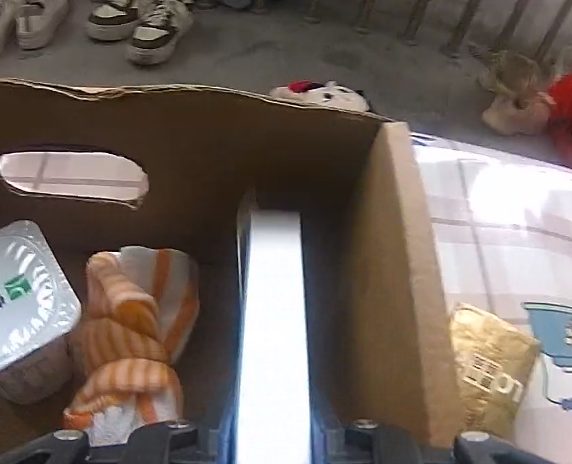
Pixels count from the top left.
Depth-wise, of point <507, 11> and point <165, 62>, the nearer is point <165, 62>.
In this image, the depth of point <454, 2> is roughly 128.7 cm.
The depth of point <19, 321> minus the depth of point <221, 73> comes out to -92.5 cm.
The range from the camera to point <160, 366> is 18.6 cm.
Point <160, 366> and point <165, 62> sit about 101.9 cm from each other.
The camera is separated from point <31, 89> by 18.4 cm.
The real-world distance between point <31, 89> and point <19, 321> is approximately 9.5 cm.
